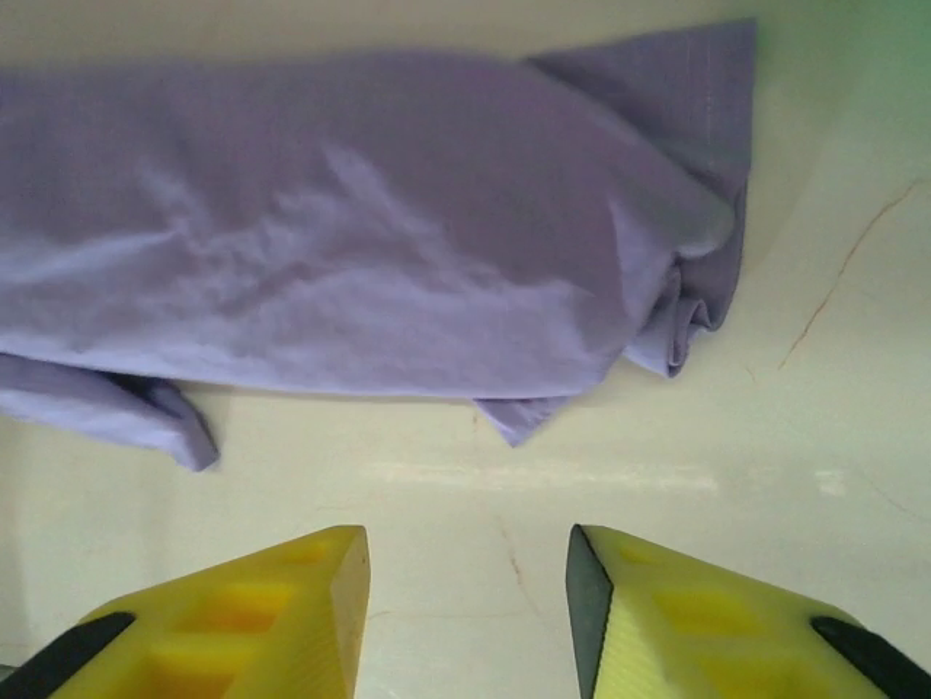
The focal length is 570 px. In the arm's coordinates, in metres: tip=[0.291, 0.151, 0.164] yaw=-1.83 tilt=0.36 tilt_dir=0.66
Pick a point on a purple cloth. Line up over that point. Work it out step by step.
Purple cloth: pixel (402, 222)
Where the gripper would land: (564, 365)
Error right in the picture ≈ -0.058 m
Error up in the picture ≈ 0.050 m
Picture right, in the arm's axes = (cos(yaw), sin(yaw)) = (cos(-1.83), sin(-1.83)) = (-0.256, -0.967)
Picture up, in the arm's axes = (-sin(yaw), cos(yaw)) = (0.967, -0.256)
Move = error right × picture right + error up × picture up = -0.058 × (-0.256, -0.967) + 0.050 × (0.967, -0.256) = (0.063, 0.043) m
Goal = tip + move = (0.291, 0.151) + (0.063, 0.043) = (0.354, 0.194) m
Length of the move = √(0.063² + 0.043²) = 0.076 m
Lined up to begin with (within 0.02 m)? 0.076 ≥ 0.02, so no
